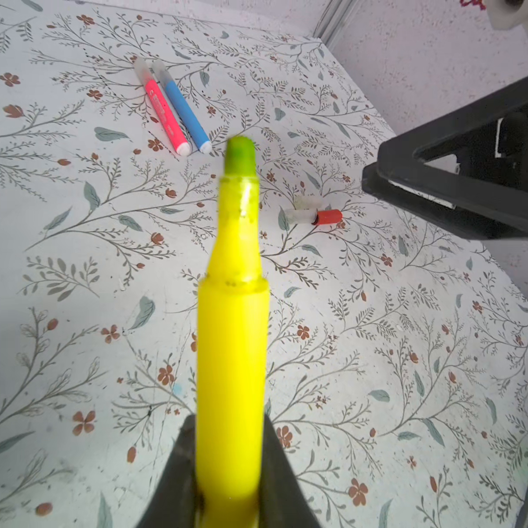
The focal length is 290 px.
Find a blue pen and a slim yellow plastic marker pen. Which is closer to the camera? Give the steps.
Blue pen: at (173, 94), depth ≈ 35.1 cm
Slim yellow plastic marker pen: at (232, 288), depth ≈ 5.7 cm
Comparison: 5.7 < 35.1
Answer: slim yellow plastic marker pen
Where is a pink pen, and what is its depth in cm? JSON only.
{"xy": [144, 74], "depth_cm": 34.7}
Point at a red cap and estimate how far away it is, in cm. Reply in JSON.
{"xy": [326, 217], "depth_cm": 35.5}
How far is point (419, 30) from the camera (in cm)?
54.2
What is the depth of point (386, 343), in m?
0.321
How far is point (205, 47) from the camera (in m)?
0.447
